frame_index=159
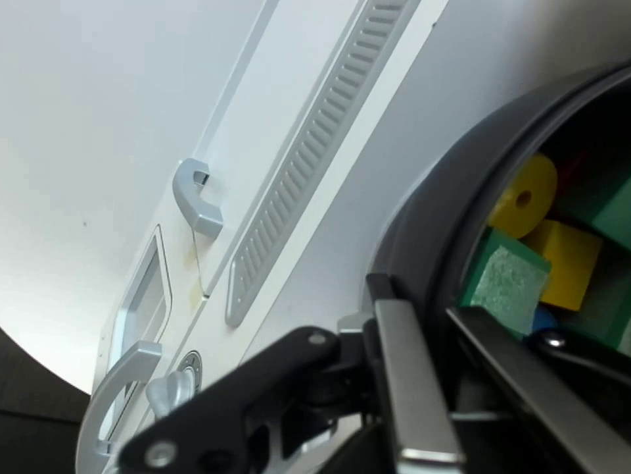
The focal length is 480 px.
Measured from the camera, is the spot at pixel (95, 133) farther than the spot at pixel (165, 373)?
yes
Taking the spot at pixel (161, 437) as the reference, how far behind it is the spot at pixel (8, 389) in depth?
roughly 148.5 cm
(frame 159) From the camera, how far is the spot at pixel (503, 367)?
roughly 10.3 cm
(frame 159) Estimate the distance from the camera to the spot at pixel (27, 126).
roughly 55.4 cm
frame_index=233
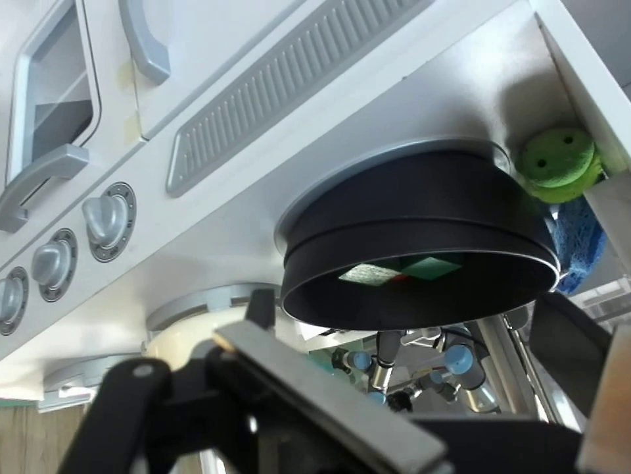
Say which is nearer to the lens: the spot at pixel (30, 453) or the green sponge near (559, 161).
the green sponge near (559, 161)
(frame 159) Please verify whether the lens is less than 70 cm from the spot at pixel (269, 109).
yes
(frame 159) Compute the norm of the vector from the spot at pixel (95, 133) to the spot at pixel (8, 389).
roughly 137.9 cm
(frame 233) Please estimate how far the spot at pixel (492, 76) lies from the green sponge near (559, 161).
roughly 6.8 cm
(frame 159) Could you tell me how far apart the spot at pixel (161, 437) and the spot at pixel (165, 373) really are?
roughly 24.1 cm
